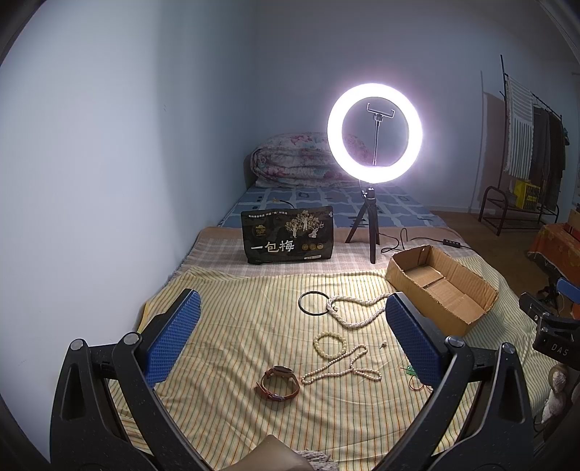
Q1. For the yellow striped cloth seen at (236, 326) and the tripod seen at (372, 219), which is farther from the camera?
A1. The tripod

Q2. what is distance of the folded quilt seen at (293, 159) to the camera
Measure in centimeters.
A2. 127.9 centimeters

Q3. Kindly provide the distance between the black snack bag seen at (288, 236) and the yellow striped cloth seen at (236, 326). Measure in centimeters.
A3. 27.0 centimeters

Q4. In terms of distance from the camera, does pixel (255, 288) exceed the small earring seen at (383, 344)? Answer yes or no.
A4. Yes

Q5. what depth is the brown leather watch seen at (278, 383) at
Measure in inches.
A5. 11.4 inches

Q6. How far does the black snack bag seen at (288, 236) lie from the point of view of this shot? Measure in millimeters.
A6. 580 millimeters

